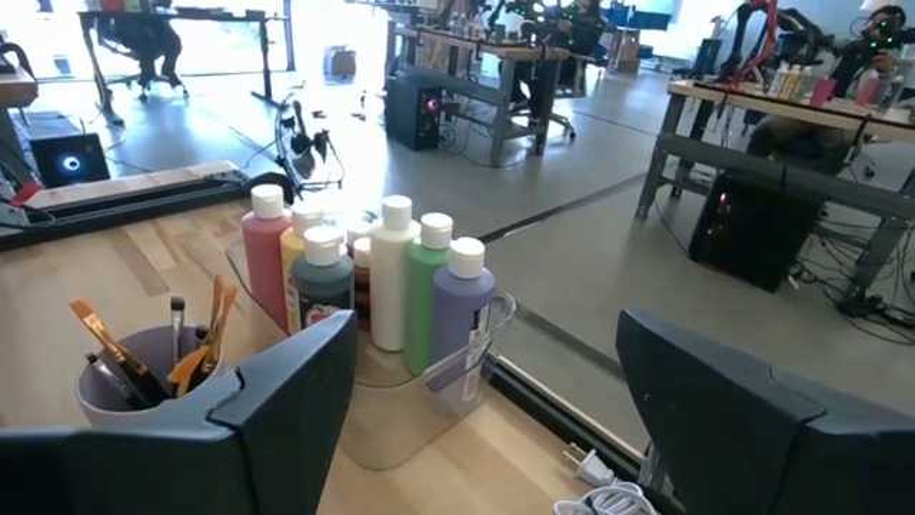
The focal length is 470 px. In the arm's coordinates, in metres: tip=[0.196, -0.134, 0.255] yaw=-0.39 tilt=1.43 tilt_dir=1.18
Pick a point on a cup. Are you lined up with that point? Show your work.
Cup: at (90, 388)
Spot straight below the gripper: below the picture
Error right in the picture: about -0.216 m
Error up in the picture: about 0.111 m
Picture right, in the arm's axes = (cos(yaw), sin(yaw)) = (cos(-0.39), sin(-0.39)) = (0.925, -0.380)
Picture up, in the arm's axes = (-sin(yaw), cos(yaw)) = (0.380, 0.925)
Move = error right * picture right + error up * picture up = -0.216 * (0.925, -0.380) + 0.111 * (0.380, 0.925) = (-0.158, 0.185) m
Goal = tip + move = (0.196, -0.134) + (-0.158, 0.185) = (0.038, 0.051) m
Length of the move = sqrt((-0.158)^2 + 0.185^2) = 0.243 m
Lined up (within 0.02 m)? 0.243 >= 0.02, so no
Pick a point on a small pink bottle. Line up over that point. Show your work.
Small pink bottle: at (268, 219)
Spot straight below the gripper: below the picture
Error right in the picture: about -0.175 m
Error up in the picture: about 0.297 m
Picture right, in the arm's axes = (cos(yaw), sin(yaw)) = (cos(-0.39), sin(-0.39)) = (0.925, -0.380)
Picture up, in the arm's axes = (-sin(yaw), cos(yaw)) = (0.380, 0.925)
Move = error right * picture right + error up * picture up = -0.175 * (0.925, -0.380) + 0.297 * (0.380, 0.925) = (-0.049, 0.341) m
Goal = tip + move = (0.196, -0.134) + (-0.049, 0.341) = (0.147, 0.207) m
Length of the move = sqrt((-0.049)^2 + 0.341^2) = 0.345 m
Lined up already (within 0.02 m)? 0.345 >= 0.02, so no
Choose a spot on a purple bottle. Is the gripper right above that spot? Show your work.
Purple bottle: at (462, 279)
Spot straight below the gripper: below the picture
Error right in the picture: about 0.001 m
Error up in the picture: about 0.225 m
Picture right, in the arm's axes = (cos(yaw), sin(yaw)) = (cos(-0.39), sin(-0.39)) = (0.925, -0.380)
Picture up, in the arm's axes = (-sin(yaw), cos(yaw)) = (0.380, 0.925)
Move = error right * picture right + error up * picture up = 0.001 * (0.925, -0.380) + 0.225 * (0.380, 0.925) = (0.086, 0.208) m
Goal = tip + move = (0.196, -0.134) + (0.086, 0.208) = (0.282, 0.074) m
Length of the move = sqrt(0.086^2 + 0.208^2) = 0.225 m
Lined up (within 0.02 m)? 0.225 >= 0.02, so no
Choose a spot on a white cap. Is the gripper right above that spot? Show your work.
White cap: at (468, 249)
Spot straight below the gripper: below the picture
Error right in the picture: about 0.005 m
Error up in the picture: about 0.232 m
Picture right, in the arm's axes = (cos(yaw), sin(yaw)) = (cos(-0.39), sin(-0.39)) = (0.925, -0.380)
Picture up, in the arm's axes = (-sin(yaw), cos(yaw)) = (0.380, 0.925)
Move = error right * picture right + error up * picture up = 0.005 * (0.925, -0.380) + 0.232 * (0.380, 0.925) = (0.093, 0.213) m
Goal = tip + move = (0.196, -0.134) + (0.093, 0.213) = (0.289, 0.079) m
Length of the move = sqrt(0.093^2 + 0.213^2) = 0.232 m
Lined up (within 0.02 m)? 0.232 >= 0.02, so no
